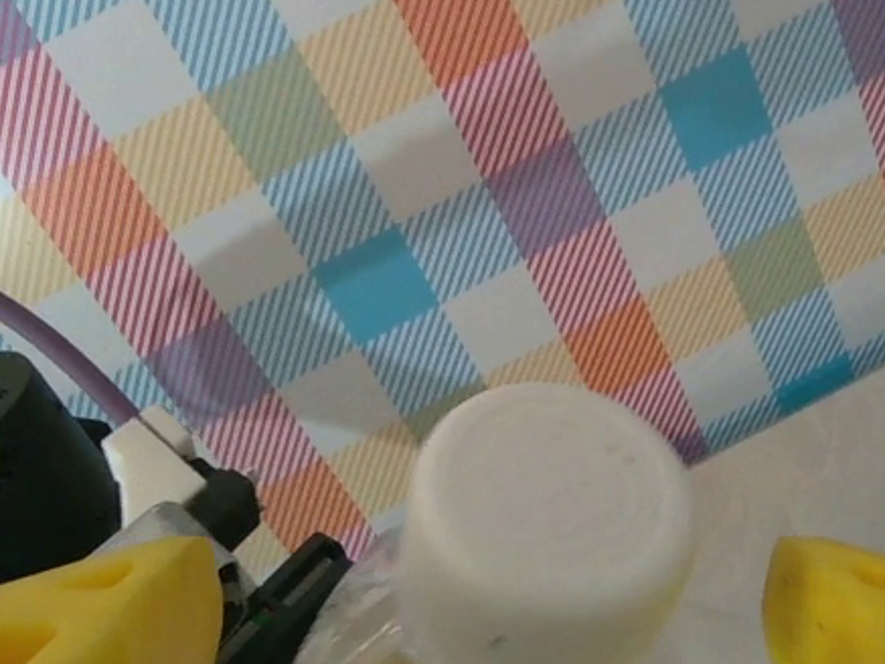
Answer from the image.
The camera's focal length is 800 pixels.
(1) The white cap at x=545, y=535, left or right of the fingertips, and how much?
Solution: Right: 0.5 centimeters.
